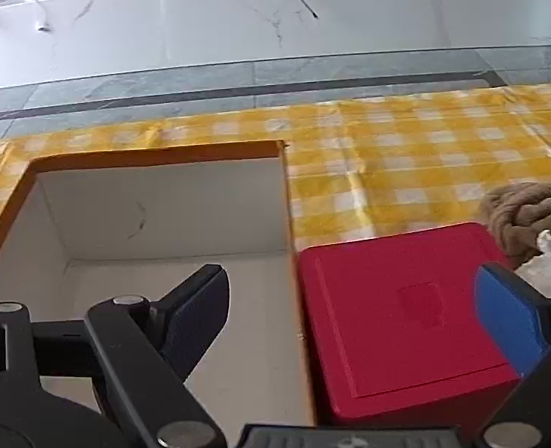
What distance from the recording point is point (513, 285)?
0.117 meters

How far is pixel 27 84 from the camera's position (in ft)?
5.943

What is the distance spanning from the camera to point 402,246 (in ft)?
1.037

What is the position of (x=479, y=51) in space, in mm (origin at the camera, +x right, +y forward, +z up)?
(709, 1784, 595)

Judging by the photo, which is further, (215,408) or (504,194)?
(504,194)

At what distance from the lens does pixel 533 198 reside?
1.423ft

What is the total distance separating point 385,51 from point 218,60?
0.568 m

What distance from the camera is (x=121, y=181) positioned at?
43.4cm

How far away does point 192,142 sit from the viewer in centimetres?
64.9

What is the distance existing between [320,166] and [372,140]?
78mm

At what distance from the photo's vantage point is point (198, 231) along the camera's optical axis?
46.7 cm

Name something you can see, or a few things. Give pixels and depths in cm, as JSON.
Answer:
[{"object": "open cardboard box", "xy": [156, 210], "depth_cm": 45.3}]

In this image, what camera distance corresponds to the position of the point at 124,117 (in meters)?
1.578

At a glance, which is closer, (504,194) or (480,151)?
(504,194)

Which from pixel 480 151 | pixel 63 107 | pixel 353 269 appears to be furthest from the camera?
pixel 63 107

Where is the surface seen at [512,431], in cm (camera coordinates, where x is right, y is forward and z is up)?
(2.9, 6.2, -2.7)

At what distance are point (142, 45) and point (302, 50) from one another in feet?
1.765

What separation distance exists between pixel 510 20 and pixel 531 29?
9.7cm
